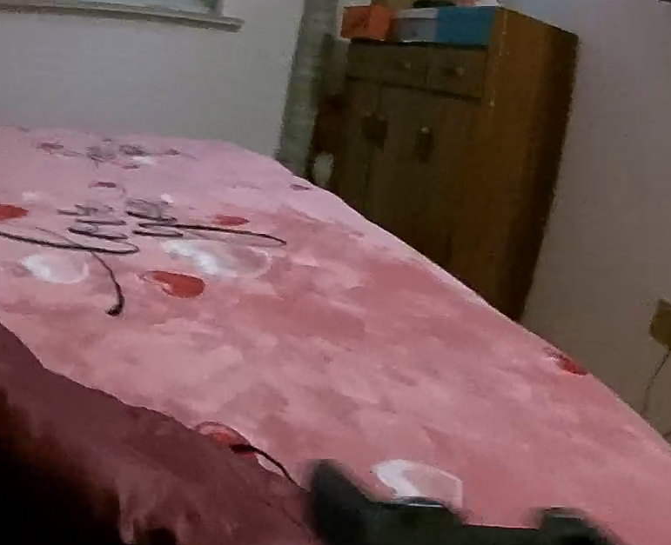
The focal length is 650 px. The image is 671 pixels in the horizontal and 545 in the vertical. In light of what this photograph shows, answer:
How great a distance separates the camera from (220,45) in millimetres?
2682

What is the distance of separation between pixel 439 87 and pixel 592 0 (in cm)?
58.1

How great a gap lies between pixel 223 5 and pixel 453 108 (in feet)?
4.05

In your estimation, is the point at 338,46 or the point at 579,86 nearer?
the point at 579,86

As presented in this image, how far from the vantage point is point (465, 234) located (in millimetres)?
1984

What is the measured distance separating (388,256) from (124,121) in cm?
228.1

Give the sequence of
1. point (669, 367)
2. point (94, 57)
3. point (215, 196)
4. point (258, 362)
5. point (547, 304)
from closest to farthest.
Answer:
point (258, 362) < point (215, 196) < point (669, 367) < point (547, 304) < point (94, 57)

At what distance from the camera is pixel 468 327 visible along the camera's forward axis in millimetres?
508

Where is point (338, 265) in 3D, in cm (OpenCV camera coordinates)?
(0.3, -0.6, 59.6)

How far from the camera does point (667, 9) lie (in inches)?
57.70

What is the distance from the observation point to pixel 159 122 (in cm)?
268.7

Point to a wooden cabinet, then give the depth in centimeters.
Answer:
(454, 138), 198.9 centimeters

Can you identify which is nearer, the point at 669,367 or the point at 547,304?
the point at 669,367

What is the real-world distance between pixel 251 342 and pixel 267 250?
193mm

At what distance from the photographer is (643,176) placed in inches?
61.83

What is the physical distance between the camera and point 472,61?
74.47 inches

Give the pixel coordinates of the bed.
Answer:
[376,355]

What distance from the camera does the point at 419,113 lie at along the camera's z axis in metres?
2.14

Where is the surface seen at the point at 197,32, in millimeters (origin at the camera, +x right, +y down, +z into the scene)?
(-549, -1042, 2633)
